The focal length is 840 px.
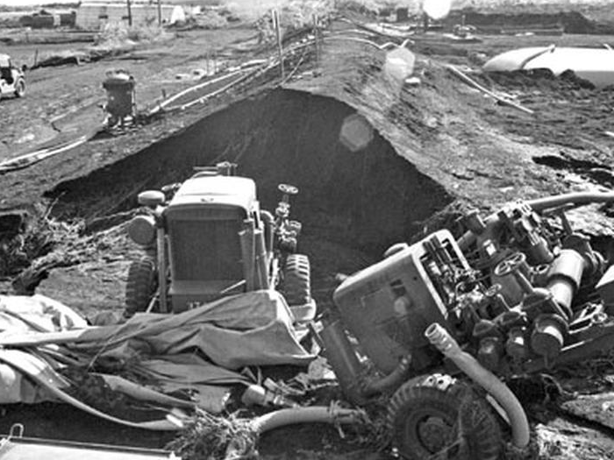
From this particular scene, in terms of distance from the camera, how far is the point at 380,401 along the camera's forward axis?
8.02 m

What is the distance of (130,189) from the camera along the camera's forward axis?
52.2ft

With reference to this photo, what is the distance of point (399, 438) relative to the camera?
7455mm

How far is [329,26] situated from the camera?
32.6 m

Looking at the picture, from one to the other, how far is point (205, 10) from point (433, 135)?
63.4 m

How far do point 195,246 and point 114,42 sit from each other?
39.0m

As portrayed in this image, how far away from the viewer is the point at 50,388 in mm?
8659

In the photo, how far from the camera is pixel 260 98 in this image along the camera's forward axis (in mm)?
16817

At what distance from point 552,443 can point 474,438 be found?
1.08 meters

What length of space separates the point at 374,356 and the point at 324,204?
7.17 meters

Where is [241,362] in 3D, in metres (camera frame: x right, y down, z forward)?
(-0.72, 1.47, 9.25)

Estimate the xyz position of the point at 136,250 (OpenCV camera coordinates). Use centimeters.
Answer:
(-282, 33, 1382)

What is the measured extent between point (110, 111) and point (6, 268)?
23.2 feet

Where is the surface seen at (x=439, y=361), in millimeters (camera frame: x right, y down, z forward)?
(1269, 1256, 7981)

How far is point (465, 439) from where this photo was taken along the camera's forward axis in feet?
23.0

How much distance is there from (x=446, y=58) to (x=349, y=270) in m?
22.0

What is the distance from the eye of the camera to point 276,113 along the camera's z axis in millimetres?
16332

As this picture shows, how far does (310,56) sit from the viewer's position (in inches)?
895

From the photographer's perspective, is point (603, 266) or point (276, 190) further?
point (276, 190)

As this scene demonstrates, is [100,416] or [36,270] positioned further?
[36,270]

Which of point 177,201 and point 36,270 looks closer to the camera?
point 177,201

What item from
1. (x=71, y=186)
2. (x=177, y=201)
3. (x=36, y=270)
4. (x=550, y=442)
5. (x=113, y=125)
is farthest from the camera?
(x=113, y=125)

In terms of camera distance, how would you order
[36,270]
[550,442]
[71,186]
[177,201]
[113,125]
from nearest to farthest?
[550,442]
[177,201]
[36,270]
[71,186]
[113,125]
